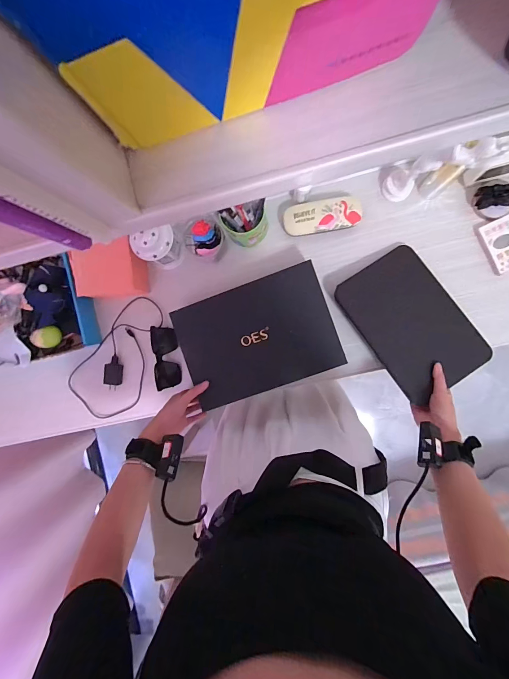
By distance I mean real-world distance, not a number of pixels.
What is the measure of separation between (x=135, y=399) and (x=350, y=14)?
70.3 centimetres

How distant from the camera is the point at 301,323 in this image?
57.9cm

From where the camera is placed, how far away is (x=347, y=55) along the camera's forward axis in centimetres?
13.1

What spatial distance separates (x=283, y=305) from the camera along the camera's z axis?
578 mm

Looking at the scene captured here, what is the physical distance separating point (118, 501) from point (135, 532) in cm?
5.0

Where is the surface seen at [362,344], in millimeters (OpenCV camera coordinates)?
(219, 10, 614)

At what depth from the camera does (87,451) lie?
1.372m

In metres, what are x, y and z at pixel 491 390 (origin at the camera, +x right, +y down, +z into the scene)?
(0.974, 0.209, 1.239)

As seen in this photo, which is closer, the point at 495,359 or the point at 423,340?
the point at 423,340

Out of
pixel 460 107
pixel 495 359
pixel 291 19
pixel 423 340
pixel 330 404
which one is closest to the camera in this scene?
pixel 291 19

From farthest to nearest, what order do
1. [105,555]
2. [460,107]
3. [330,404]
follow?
1. [330,404]
2. [105,555]
3. [460,107]

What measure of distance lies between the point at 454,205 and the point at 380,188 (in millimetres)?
151

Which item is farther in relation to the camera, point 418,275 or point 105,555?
point 418,275

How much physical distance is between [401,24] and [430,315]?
0.553 m

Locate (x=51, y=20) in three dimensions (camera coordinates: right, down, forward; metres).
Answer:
(-0.062, -0.097, 0.091)

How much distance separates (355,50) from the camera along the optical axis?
128 mm

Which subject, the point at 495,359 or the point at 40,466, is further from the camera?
the point at 495,359

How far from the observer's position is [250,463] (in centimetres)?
49.5

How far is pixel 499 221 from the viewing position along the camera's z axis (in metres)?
0.589

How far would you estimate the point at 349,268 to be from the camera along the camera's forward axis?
0.625 meters

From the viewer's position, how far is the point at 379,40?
0.126 m

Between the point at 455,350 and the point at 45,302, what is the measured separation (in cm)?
83.7

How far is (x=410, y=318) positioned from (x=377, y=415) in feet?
2.849
